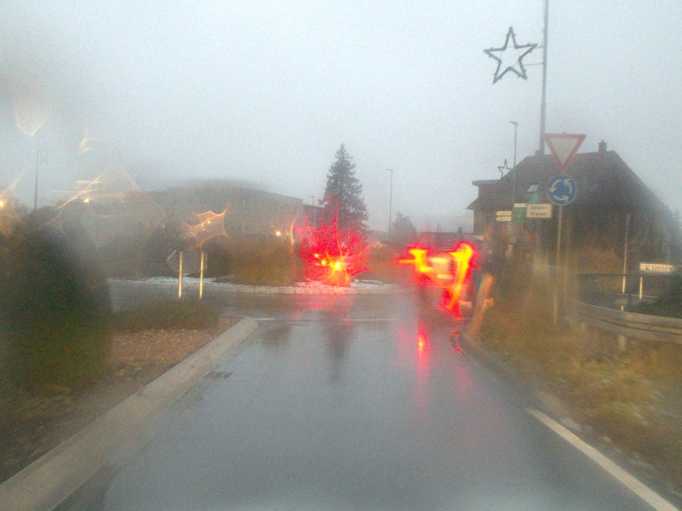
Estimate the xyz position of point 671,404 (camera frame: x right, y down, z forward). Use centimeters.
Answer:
(345, 149, 768)

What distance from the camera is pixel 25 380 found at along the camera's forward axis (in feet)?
22.9

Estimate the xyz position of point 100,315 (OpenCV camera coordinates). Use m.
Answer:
(-2.28, 0.54, 7.14)

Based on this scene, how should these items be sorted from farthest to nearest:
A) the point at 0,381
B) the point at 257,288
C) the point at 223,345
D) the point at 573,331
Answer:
1. the point at 257,288
2. the point at 573,331
3. the point at 223,345
4. the point at 0,381

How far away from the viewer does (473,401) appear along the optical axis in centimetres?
768

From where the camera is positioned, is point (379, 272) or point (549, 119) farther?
point (379, 272)

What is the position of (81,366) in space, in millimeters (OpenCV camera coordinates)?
(-2420, 985, 7043)

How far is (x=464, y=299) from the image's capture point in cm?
2073

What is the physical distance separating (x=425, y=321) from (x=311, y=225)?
55.3m

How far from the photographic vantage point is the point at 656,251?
29913 millimetres

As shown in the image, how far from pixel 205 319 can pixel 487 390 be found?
567cm

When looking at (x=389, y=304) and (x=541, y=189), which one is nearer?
(x=541, y=189)

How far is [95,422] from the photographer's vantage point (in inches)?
240

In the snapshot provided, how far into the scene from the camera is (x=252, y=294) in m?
24.3

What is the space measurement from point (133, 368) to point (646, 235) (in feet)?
85.6

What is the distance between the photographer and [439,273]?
21.1m

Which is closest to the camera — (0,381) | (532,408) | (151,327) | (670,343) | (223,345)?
(0,381)

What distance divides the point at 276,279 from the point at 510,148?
1165 cm

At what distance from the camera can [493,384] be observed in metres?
8.88

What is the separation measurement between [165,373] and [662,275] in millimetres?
26024

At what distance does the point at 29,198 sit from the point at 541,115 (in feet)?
34.0

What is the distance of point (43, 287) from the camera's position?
22.5ft
